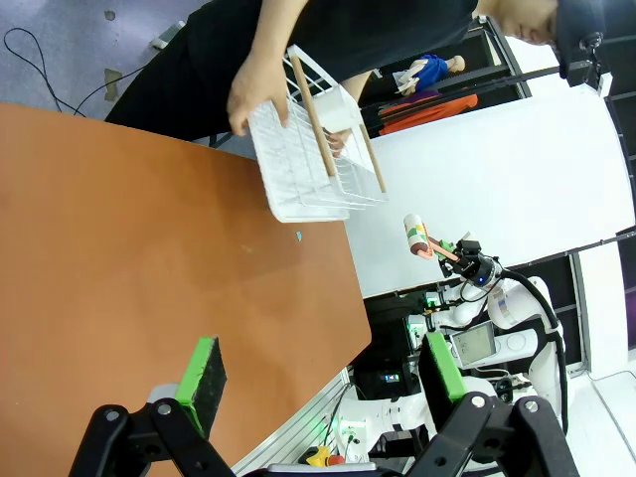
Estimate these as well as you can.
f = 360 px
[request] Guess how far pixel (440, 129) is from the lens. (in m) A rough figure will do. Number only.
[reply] 2.2
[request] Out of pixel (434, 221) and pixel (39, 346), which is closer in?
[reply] pixel (39, 346)
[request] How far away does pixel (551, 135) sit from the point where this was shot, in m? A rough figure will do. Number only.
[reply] 1.9
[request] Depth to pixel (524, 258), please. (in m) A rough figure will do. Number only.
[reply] 2.1
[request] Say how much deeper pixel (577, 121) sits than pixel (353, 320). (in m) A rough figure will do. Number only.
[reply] 0.7
